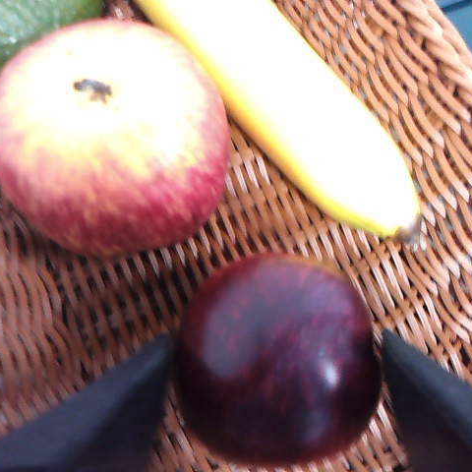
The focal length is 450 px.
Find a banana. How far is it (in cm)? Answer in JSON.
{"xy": [290, 109], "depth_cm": 15.4}
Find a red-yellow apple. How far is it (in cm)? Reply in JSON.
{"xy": [104, 133], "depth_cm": 11.6}
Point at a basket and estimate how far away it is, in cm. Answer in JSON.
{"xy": [467, 197], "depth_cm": 15.7}
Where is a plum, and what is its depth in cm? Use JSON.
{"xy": [275, 359], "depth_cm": 10.3}
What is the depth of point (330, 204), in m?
0.15
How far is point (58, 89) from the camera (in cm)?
11.7
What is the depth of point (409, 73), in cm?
16.5
